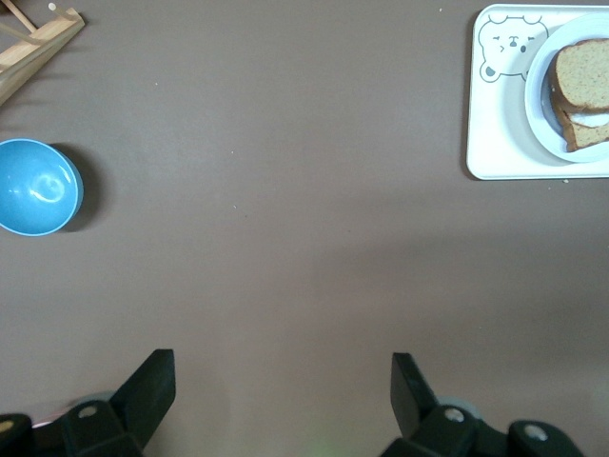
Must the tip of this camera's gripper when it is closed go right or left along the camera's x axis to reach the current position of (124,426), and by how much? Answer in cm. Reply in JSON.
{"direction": "left", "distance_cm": 4.7}

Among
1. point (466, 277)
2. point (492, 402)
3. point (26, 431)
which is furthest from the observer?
point (492, 402)

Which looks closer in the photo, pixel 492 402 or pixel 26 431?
pixel 26 431

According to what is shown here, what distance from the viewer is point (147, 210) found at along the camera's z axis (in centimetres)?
57.7

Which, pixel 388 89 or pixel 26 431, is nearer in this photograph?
pixel 26 431

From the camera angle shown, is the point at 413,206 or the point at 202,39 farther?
the point at 413,206

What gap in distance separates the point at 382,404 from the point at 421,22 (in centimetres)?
64.6

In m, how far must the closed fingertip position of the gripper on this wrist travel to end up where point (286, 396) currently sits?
0.534

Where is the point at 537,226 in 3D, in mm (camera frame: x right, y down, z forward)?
(400, -11, 637)

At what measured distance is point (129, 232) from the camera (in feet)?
1.905

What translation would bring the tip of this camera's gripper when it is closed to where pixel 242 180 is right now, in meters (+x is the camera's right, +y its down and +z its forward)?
(-0.092, -0.144, 0.419)

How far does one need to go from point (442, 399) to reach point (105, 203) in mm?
671

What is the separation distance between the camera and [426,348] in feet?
2.152

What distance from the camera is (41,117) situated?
21.36 inches

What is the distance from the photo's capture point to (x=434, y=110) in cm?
59.2

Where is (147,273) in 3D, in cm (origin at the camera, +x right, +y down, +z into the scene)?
(-25.7, 6.6, 59.3)

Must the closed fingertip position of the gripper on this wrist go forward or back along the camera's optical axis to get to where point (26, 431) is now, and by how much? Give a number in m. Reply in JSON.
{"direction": "back", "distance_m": 0.063}

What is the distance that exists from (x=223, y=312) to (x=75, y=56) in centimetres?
44.5

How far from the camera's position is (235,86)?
0.560m

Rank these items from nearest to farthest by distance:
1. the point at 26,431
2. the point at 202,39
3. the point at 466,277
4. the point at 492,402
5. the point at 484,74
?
the point at 26,431, the point at 202,39, the point at 484,74, the point at 466,277, the point at 492,402

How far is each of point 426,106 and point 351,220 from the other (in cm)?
21.9

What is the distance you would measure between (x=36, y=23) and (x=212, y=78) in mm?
253

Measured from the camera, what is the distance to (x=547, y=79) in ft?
1.844

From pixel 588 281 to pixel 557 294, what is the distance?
62mm

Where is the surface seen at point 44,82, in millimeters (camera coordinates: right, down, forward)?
(-385, -220, 535)

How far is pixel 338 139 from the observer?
23.06 inches

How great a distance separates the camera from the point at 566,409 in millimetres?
701
